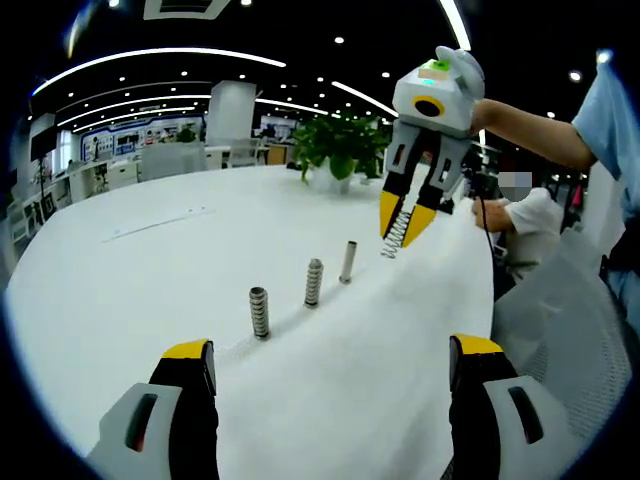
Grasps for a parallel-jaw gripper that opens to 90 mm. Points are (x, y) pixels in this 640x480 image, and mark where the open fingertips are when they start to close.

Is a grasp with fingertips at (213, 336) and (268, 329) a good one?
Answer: No

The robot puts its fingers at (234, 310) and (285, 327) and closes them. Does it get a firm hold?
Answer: Yes

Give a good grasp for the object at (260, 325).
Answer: [[244, 311], [276, 321]]

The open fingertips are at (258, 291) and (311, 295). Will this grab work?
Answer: No

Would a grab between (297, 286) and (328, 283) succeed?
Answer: Yes

